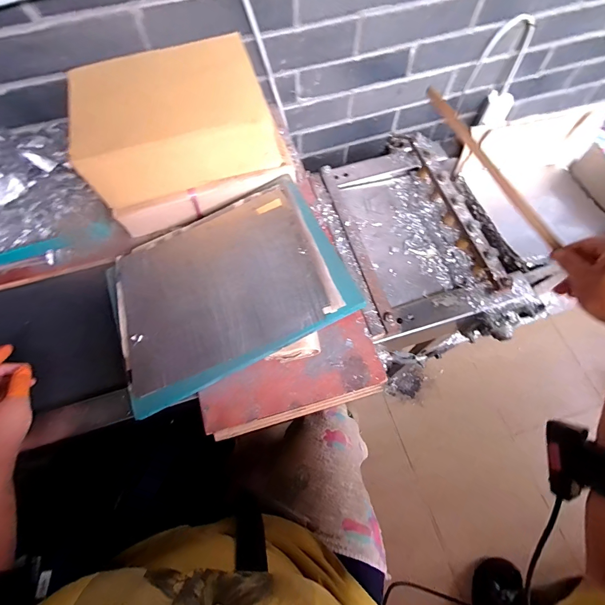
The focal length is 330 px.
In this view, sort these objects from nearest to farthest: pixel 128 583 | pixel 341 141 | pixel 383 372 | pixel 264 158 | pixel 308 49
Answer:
pixel 128 583 → pixel 383 372 → pixel 264 158 → pixel 308 49 → pixel 341 141

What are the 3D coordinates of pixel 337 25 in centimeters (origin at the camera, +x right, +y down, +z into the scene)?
(5.8, -45.8, 54.8)

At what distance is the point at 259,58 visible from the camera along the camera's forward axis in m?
0.544

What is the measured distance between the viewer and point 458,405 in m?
0.925

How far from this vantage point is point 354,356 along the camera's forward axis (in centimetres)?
43.0

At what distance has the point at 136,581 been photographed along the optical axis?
24.7cm

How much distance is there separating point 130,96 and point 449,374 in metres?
1.006

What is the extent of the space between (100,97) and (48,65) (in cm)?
12.7

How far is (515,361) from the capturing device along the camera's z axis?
101.0 centimetres

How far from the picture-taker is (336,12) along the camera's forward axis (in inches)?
20.84

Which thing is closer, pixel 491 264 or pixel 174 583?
pixel 174 583

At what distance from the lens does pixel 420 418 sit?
952 mm

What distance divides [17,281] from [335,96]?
644mm

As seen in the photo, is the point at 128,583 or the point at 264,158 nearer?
the point at 128,583

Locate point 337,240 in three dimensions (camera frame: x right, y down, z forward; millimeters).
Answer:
(53, -93, 494)

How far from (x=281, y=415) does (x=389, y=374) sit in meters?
0.635

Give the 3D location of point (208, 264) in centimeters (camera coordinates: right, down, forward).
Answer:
(-12.7, -5.2, 44.6)

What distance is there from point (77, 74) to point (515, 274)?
65.9 centimetres

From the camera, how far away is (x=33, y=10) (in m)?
0.416

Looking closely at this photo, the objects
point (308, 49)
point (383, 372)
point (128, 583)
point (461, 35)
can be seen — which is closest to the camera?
point (128, 583)

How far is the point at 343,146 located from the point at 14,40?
1.946ft

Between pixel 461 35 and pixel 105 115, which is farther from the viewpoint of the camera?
pixel 461 35

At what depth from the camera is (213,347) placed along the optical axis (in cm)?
39.8
